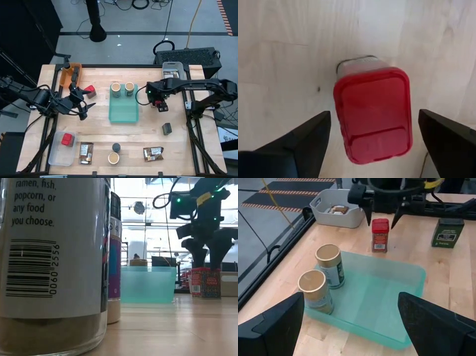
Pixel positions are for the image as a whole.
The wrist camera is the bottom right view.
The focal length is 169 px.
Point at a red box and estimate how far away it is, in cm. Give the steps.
Location: (380, 233)
Opposite edges: (380, 218), (380, 251)
Size in pixels = 251 − 218 = 33 px
Actual size ≈ 9.9 cm
Depth = focal length × actual size ÷ size in pixels = 169 × 9.9 ÷ 33 = 50.7 cm
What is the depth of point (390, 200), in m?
0.34
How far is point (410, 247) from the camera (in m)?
0.52
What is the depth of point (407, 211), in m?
0.41
